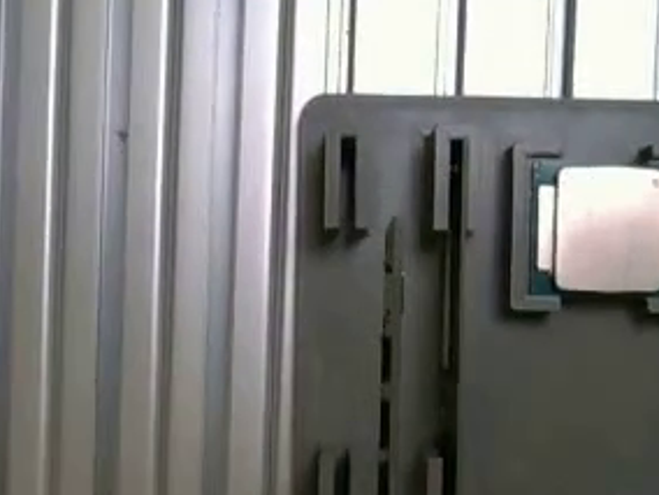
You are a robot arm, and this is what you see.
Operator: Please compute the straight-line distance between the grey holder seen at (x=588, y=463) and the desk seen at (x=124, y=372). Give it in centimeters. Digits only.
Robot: 16.9
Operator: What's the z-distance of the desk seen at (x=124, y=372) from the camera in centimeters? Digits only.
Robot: 32.7
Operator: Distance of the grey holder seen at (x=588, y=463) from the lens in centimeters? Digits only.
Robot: 32.0
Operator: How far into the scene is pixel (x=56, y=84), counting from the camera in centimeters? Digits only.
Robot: 33.9
